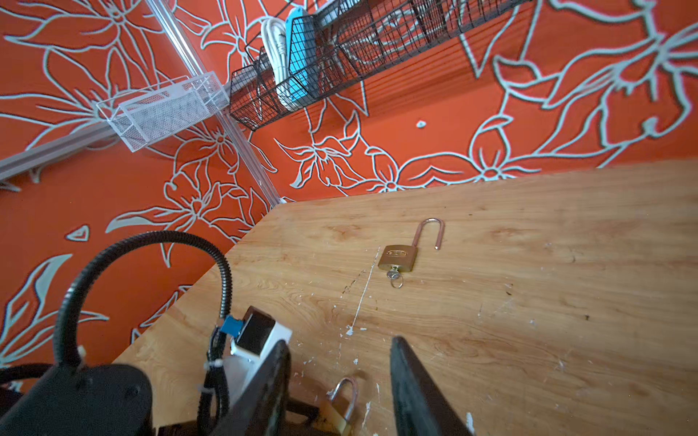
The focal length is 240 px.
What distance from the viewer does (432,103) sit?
19.67 inches

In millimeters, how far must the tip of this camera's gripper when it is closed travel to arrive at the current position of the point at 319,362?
288

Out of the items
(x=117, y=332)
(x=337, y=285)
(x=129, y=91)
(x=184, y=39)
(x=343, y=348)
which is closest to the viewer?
(x=343, y=348)

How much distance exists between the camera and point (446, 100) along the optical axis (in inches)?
19.05

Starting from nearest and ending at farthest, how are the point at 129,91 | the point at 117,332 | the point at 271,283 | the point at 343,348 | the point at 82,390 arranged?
the point at 82,390 → the point at 343,348 → the point at 271,283 → the point at 117,332 → the point at 129,91

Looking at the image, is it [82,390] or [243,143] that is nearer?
[82,390]

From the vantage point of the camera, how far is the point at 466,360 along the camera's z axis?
266 mm

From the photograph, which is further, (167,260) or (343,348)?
(167,260)

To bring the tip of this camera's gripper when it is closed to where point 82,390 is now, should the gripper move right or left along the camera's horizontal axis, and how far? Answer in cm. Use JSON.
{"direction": "left", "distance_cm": 15.8}

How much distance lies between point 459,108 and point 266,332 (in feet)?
1.611

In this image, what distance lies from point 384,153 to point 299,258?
0.323m

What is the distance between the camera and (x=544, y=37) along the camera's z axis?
36.9cm

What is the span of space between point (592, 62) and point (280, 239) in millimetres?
697

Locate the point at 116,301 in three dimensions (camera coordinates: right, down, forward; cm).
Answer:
(-57.0, 21.7, 62.2)

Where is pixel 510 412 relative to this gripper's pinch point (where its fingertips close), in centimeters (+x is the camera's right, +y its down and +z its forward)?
(15.4, 12.0, 12.6)

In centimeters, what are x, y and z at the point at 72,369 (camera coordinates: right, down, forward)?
(-17.1, 9.5, 15.6)

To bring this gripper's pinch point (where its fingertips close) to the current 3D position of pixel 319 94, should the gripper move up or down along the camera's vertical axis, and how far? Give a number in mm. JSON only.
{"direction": "up", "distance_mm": 260}

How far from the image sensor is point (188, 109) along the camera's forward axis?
0.728m

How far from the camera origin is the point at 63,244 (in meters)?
0.558

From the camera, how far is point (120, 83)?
0.648 meters

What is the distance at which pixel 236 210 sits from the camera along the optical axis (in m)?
0.878

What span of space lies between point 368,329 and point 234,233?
672mm

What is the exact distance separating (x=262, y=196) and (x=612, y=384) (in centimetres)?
94.4

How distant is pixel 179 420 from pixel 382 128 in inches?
24.72

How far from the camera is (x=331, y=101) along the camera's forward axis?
0.617 meters

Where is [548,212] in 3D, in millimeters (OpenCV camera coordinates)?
(318, 3, 374)

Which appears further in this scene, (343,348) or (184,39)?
(184,39)
